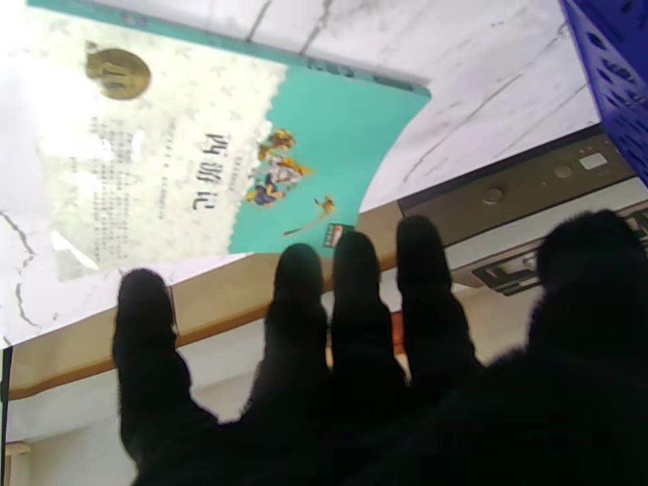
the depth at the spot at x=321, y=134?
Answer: 239 millimetres.
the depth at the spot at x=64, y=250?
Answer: 255 millimetres.
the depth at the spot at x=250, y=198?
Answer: 274 millimetres.
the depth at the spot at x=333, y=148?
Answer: 253 millimetres.
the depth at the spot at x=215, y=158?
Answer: 227 millimetres.
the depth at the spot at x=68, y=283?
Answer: 291 millimetres.
